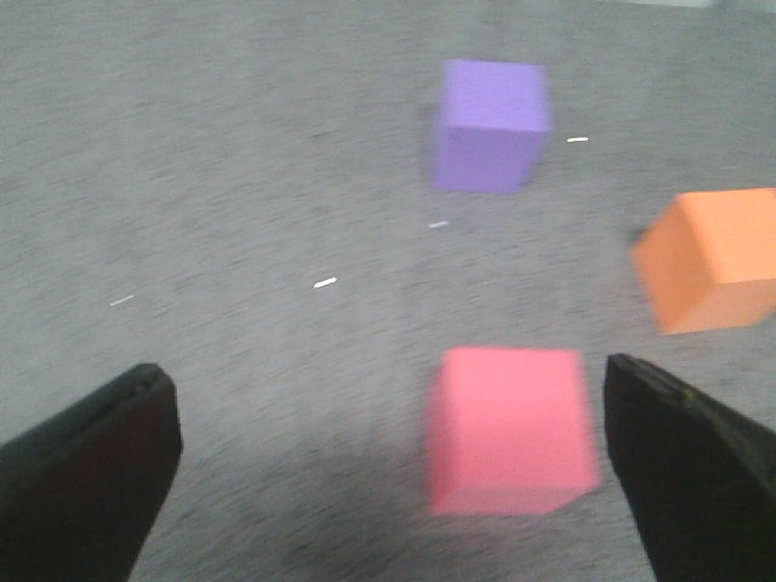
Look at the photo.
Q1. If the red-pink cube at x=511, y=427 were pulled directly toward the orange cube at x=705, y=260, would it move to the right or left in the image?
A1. right

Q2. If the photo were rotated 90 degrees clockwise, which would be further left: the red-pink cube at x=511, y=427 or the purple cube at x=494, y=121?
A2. the red-pink cube

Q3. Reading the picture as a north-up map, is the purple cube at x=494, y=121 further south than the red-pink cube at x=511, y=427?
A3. no

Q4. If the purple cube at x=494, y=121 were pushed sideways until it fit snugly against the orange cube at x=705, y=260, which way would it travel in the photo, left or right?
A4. right

